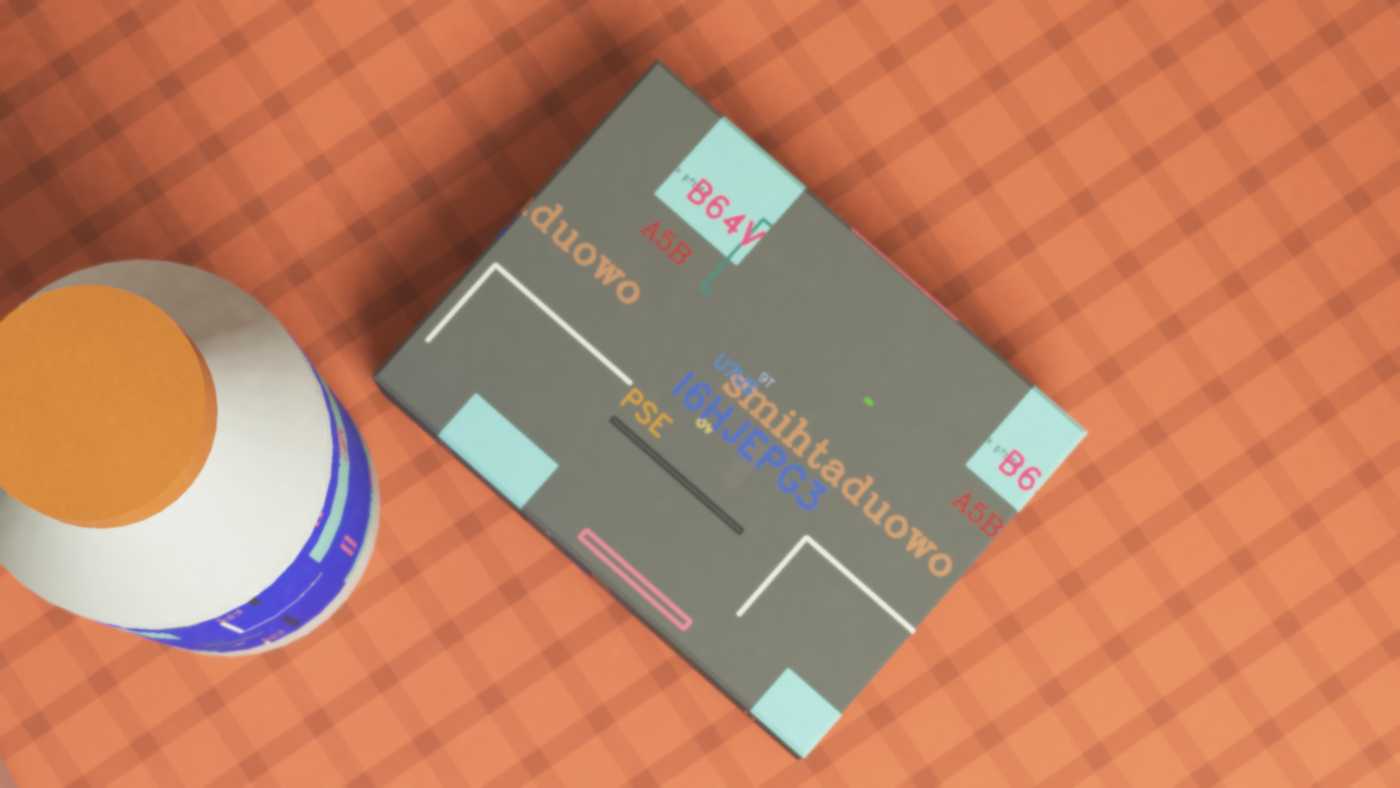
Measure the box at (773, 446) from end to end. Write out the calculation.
Actual span ≈ 9.3 cm
Edge pixels: (514, 218), (943, 597)
Span in pixels = √((943 − 514)² + (597 − 218)²) = 572 px
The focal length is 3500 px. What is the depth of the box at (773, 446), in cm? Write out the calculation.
Distance from the camera = focal length × actual span / span in pixels = 3500 × 9.3 / 572 = 56.9 cm
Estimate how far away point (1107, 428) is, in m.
0.596
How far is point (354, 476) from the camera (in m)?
0.540
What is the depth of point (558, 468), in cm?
56.6
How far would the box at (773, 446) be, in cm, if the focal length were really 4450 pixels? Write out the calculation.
Distance from the camera = focal length × actual span / span in pixels = 4450 × 9.3 / 572 = 72.4 cm
